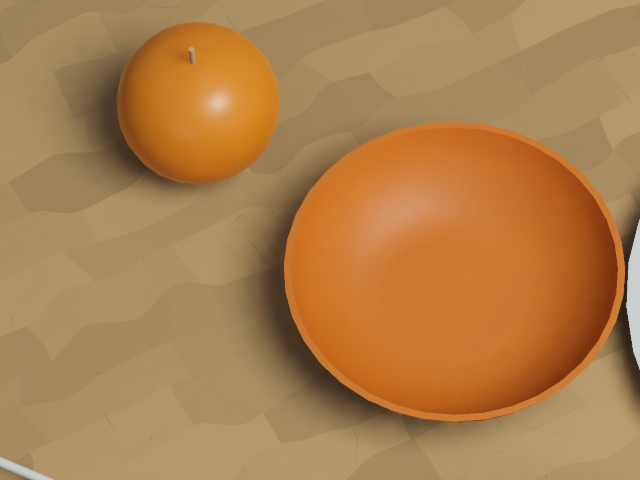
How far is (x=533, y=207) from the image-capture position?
1.152 m

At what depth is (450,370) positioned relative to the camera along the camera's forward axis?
1.124m

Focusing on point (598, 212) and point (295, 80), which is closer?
point (598, 212)

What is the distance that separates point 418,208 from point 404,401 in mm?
98

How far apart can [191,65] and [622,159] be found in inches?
7.79

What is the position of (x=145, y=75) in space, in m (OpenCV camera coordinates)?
(-0.074, -0.070, 1.134)

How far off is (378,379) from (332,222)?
0.075m

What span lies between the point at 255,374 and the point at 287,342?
20 millimetres

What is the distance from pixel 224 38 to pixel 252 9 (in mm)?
83

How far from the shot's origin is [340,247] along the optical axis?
114.5 centimetres

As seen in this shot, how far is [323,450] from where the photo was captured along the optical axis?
3.649 feet

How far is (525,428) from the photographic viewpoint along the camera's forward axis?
1115mm

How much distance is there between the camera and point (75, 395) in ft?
3.700

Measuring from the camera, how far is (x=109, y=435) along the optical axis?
1118 mm

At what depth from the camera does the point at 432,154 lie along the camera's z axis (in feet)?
3.790

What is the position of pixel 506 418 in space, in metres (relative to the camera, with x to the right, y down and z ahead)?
(0.078, 0.075, 1.117)

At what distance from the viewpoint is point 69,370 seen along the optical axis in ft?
3.719

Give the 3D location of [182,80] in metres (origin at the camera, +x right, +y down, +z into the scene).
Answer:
(-0.058, -0.067, 1.127)

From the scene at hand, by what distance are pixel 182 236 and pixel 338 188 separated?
7.4cm
